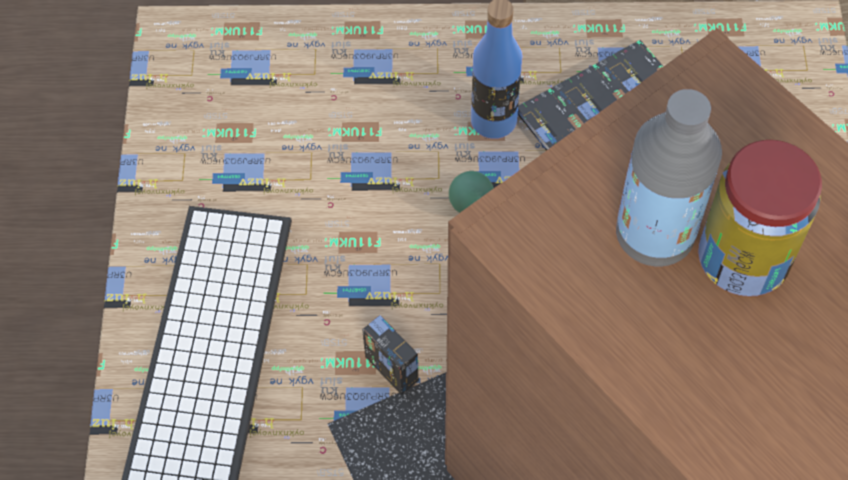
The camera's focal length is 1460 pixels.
Camera distance of pixel [369, 17]?
=> 6.5 feet
distance from camera to pixel [82, 442]?
=> 8.8 feet
Let me know the depth of pixel [774, 251].
=> 3.5 feet
